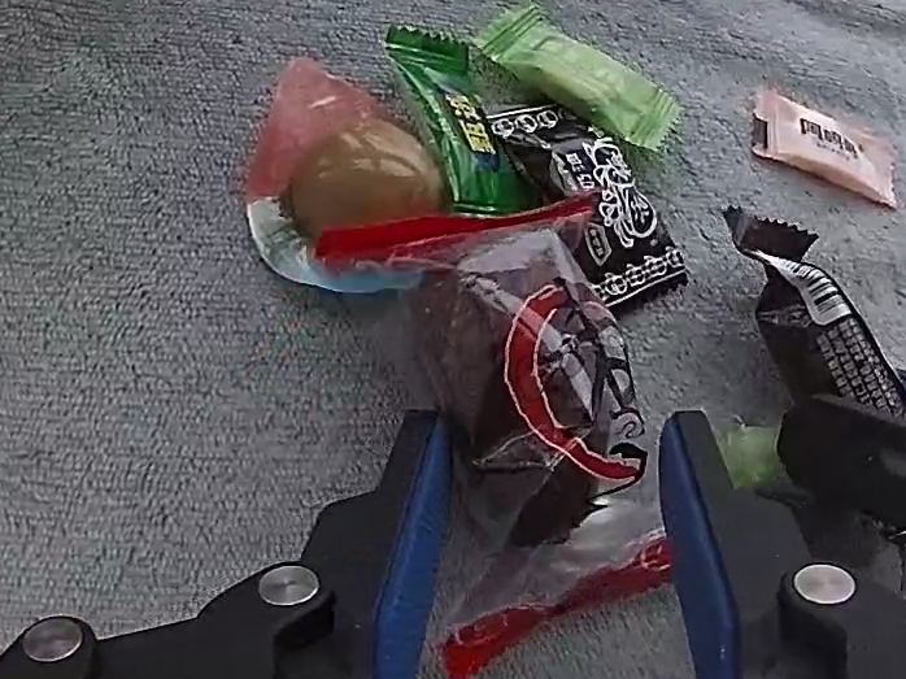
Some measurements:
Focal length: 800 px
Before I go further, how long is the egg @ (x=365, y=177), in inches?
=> 1.1
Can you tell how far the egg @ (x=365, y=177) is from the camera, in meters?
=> 0.138
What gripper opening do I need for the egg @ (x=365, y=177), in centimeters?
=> 1.8
